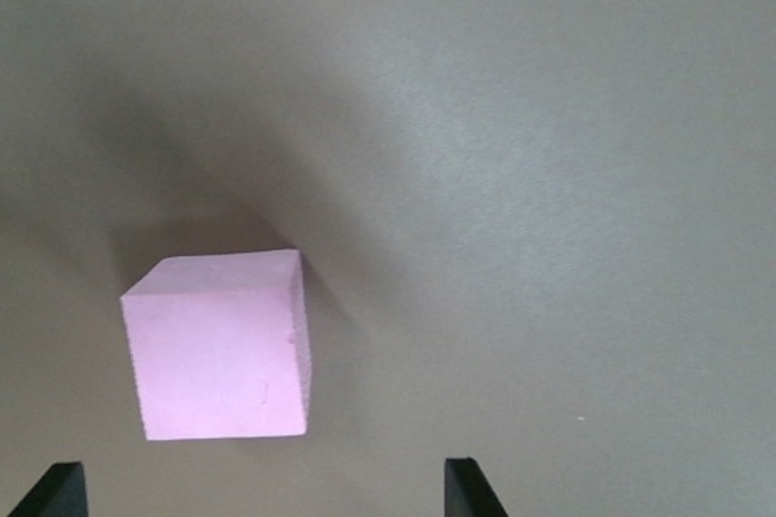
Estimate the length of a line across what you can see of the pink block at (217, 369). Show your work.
Actual size ~ 7.7 cm
Endpoints: (210, 255), (222, 436)
Size in pixels = sqrt((222 - 210)**2 + (436 - 255)**2) = 181 px
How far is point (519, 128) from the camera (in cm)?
25.6
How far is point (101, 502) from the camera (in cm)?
31.0
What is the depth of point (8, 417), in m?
0.302
